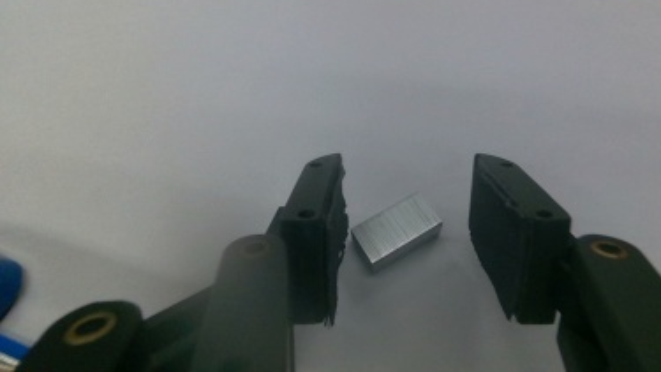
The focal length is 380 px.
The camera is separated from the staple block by 0.11 metres.
